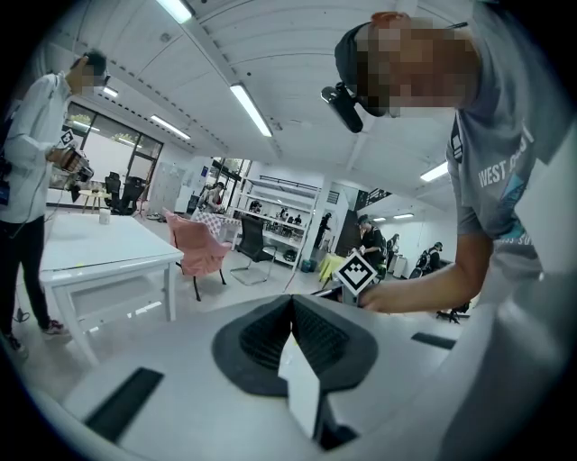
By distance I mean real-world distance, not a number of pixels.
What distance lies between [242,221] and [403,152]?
2.91 m

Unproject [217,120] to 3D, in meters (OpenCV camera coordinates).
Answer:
(-1.529, -2.366, 2.265)

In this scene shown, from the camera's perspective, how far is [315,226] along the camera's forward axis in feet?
10.73

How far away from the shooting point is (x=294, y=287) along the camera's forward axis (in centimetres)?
213.1

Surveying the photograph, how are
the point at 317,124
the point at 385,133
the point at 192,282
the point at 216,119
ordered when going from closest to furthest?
the point at 192,282, the point at 385,133, the point at 317,124, the point at 216,119

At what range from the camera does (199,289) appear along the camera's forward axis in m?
1.31

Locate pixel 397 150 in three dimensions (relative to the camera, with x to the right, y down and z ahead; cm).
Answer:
(188.3, -136.3, 178.1)

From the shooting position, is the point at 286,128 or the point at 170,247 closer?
the point at 170,247

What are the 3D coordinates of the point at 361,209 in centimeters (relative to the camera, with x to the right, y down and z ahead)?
(271.1, -74.2, 468.5)

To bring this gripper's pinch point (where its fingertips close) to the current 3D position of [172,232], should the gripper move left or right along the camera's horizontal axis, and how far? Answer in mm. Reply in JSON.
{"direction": "left", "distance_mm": 1045}

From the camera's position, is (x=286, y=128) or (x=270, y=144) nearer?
(x=286, y=128)

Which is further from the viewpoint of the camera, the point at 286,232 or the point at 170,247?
the point at 286,232

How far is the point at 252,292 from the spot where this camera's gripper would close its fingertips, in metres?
1.79

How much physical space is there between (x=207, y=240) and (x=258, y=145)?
3153 millimetres

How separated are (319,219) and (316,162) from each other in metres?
1.47

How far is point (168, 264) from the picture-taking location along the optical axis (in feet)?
1.59

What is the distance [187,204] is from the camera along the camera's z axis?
14.324ft

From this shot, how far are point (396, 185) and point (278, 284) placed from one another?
3561 mm

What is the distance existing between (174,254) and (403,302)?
2.657ft

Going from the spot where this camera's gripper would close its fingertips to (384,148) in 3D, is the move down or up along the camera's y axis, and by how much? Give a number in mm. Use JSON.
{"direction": "up", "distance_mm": 1480}

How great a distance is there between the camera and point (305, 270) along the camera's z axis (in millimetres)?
3082

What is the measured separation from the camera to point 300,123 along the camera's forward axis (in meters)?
1.75

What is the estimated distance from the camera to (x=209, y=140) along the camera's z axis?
298.3 centimetres

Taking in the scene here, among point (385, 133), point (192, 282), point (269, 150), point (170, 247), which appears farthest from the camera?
point (269, 150)

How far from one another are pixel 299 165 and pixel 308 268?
8.616 feet

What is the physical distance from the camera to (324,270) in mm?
2354

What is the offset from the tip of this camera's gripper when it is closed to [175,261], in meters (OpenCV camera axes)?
(-0.529, 0.097, 0.401)
